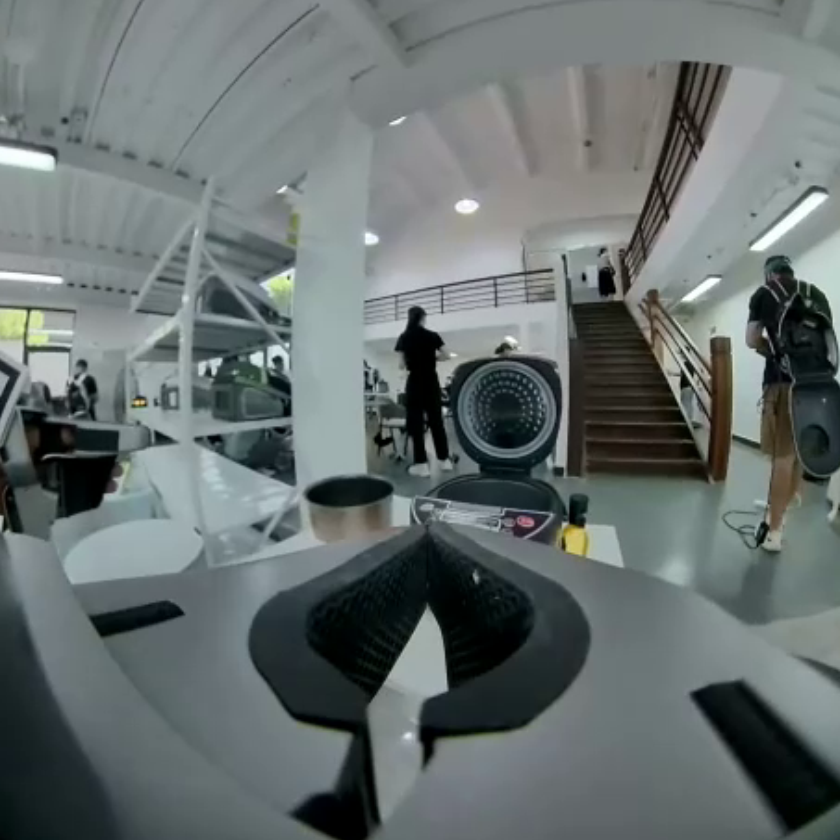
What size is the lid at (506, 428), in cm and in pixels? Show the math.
True size: about 26.8 cm
Opposite edges: (506, 356), (506, 470)
Size in the image = 470 - 356 = 114 px
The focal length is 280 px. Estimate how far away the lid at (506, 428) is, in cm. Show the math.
Distance from the camera = focal length * true size / size in the image = 280 * 26.8 / 114 = 65.8 cm
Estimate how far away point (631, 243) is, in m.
4.316
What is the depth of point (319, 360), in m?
1.078
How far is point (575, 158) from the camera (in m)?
4.305
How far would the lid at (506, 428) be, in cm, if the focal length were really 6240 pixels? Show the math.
Distance from the camera = focal length * true size / size in the image = 6240 * 26.8 / 114 = 1466.9 cm
